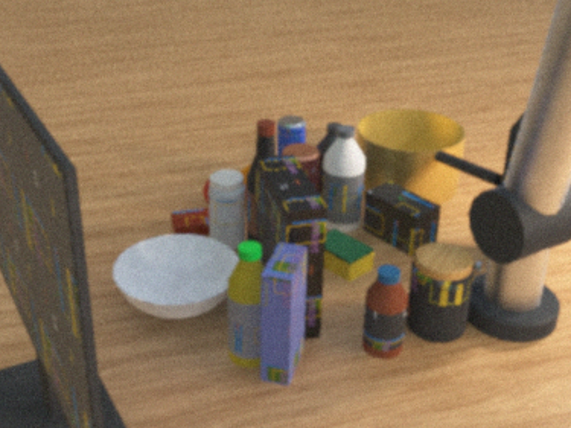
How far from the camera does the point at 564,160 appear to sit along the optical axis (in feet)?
3.522

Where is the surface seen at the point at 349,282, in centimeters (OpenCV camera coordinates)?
(10.0, 10.8, 132.1)

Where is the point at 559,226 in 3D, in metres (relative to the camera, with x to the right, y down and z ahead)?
(0.367, 0.016, 1.138)

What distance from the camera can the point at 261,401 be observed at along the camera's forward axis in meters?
1.080

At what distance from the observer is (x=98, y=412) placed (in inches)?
27.77

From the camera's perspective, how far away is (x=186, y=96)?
199.4 cm

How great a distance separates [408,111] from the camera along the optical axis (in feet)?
5.409

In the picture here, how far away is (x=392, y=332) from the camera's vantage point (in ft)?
3.739

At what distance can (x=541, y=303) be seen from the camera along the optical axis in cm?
122.6

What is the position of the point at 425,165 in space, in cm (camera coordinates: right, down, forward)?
(24.9, -8.8, 149.1)

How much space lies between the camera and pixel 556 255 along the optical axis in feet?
4.616

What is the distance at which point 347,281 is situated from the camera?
51.99 inches
